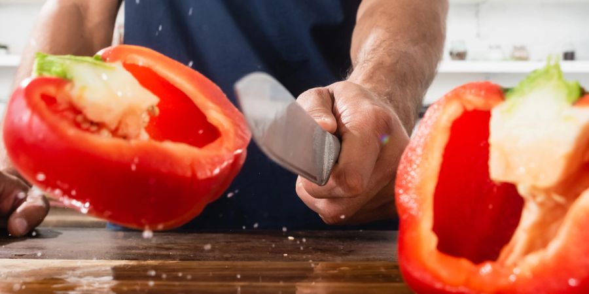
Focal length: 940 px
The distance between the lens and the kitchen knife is 61.2 cm.
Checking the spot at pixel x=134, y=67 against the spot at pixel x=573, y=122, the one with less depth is the spot at pixel x=573, y=122.
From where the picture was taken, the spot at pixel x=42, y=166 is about 58.3 cm away.
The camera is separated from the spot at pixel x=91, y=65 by 60.8 cm.
